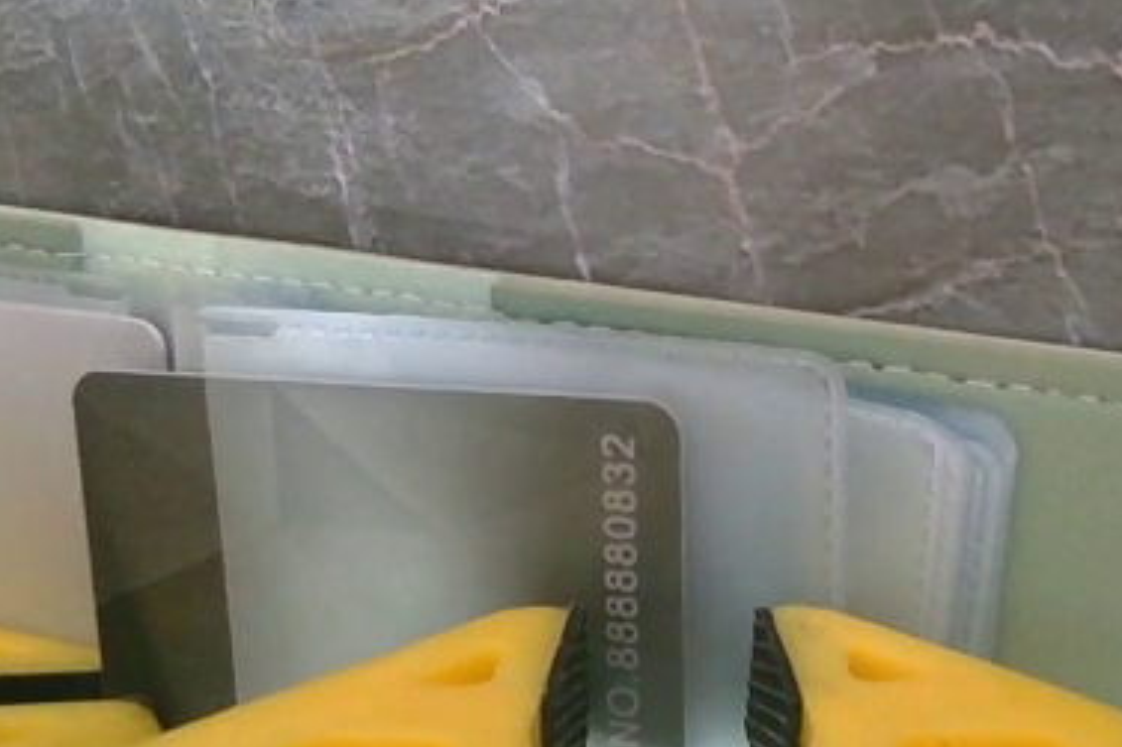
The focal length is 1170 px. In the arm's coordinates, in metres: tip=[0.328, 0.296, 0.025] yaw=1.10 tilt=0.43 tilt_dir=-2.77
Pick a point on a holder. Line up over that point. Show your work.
Holder: at (1105, 468)
Where the gripper would land: (674, 657)
Error right in the picture ≈ 0.031 m
Error up in the picture ≈ 0.018 m
Picture right, in the arm's axes = (cos(yaw), sin(yaw)) = (cos(1.10), sin(1.10)) = (0.454, 0.891)
Picture up, in the arm's axes = (-sin(yaw), cos(yaw)) = (-0.891, 0.454)
Move = error right · picture right + error up · picture up = 0.031 · (0.454, 0.891) + 0.018 · (-0.891, 0.454) = (-0.002, 0.036) m
Target = tip + move = (0.328, 0.296) + (-0.002, 0.036) = (0.326, 0.332) m
Distance to move = √((-0.002)² + 0.036²) = 0.036 m
Already lined up (within 0.02 m)? 0.036 ≥ 0.02, so no
